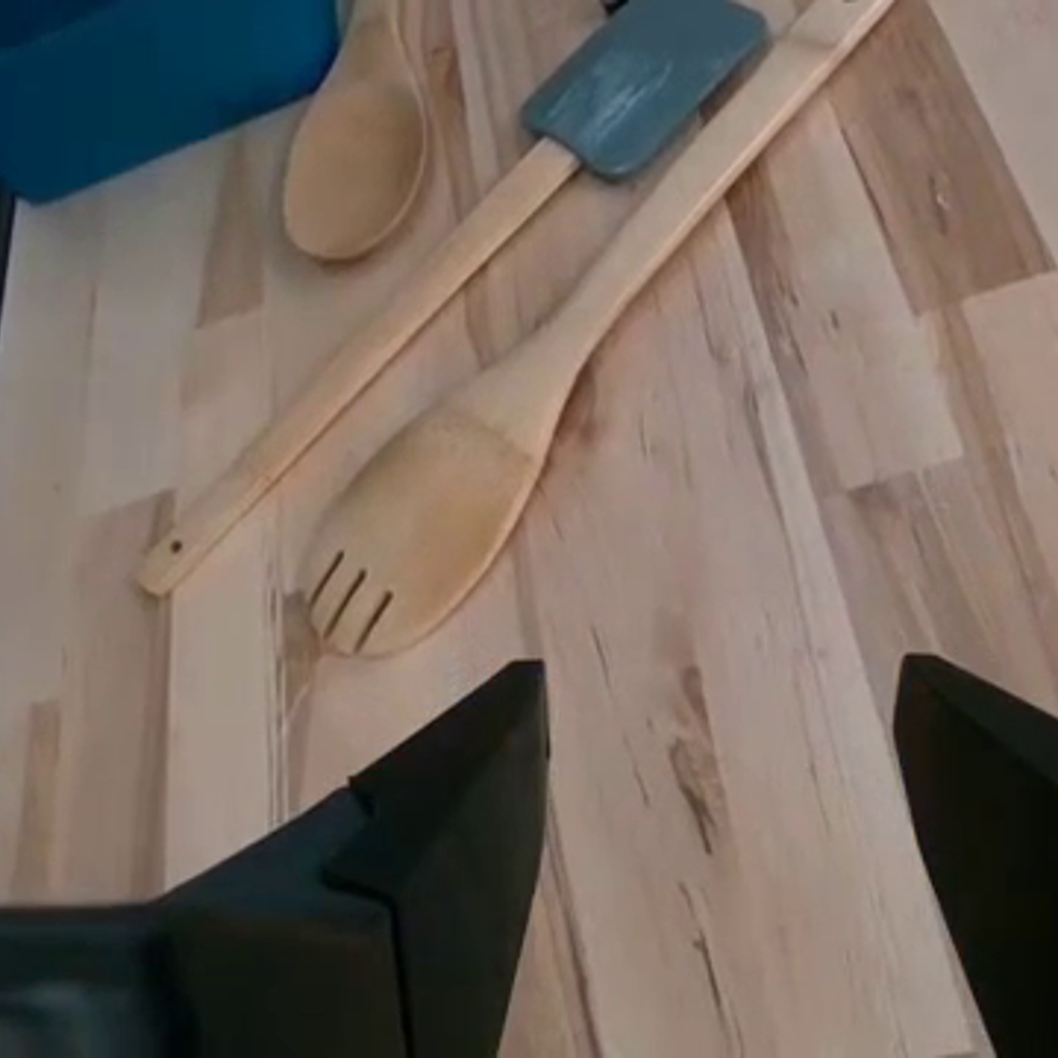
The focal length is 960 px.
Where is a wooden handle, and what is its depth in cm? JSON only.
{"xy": [542, 174], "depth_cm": 34.8}
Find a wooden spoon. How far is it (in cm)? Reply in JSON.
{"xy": [357, 151], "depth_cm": 38.4}
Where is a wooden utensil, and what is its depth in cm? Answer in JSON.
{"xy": [415, 527], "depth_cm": 30.1}
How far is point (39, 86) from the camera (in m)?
0.382
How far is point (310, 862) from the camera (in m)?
0.062
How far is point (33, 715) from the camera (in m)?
0.330
